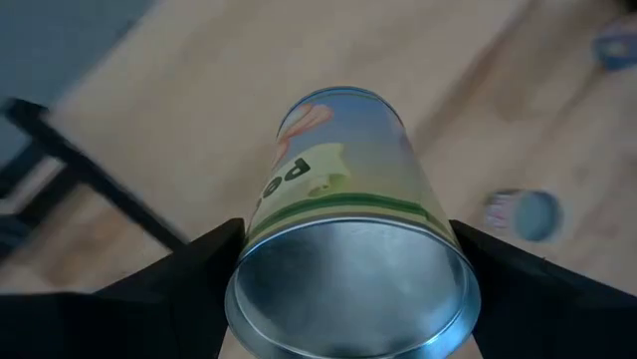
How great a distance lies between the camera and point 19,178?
33.0 cm

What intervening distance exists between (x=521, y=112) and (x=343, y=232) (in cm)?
44.0

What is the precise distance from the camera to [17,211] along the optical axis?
32.8 cm

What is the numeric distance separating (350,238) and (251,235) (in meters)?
0.027

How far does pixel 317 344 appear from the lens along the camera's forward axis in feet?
0.318

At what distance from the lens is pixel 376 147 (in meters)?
0.098

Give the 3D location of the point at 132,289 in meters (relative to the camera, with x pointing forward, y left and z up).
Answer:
(0.059, 0.035, -0.020)

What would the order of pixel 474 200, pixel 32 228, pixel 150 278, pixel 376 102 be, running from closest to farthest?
pixel 150 278 < pixel 376 102 < pixel 32 228 < pixel 474 200

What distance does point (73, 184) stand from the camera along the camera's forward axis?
0.346 meters

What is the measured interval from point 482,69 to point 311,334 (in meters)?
0.428

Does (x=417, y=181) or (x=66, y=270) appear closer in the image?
(x=417, y=181)

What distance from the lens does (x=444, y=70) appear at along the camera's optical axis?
0.818 ft

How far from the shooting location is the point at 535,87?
1.404 feet

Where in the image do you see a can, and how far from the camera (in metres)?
(348, 250), 0.091 metres

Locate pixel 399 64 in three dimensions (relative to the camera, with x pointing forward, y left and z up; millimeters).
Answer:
(244, -60, 90)

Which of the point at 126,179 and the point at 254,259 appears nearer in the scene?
the point at 254,259

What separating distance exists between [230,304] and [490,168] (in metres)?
0.422

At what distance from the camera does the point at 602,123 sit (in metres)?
0.447
